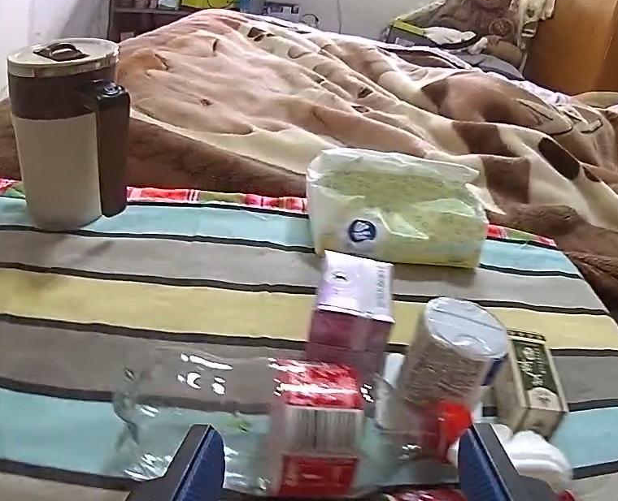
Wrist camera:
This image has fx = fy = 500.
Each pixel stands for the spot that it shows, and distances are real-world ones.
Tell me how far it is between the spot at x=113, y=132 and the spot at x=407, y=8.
255.8 centimetres
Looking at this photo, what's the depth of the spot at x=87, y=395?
Depth: 23.9 centimetres.
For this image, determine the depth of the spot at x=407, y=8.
Looks like 245.2 centimetres.
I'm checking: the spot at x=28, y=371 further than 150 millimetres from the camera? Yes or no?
yes
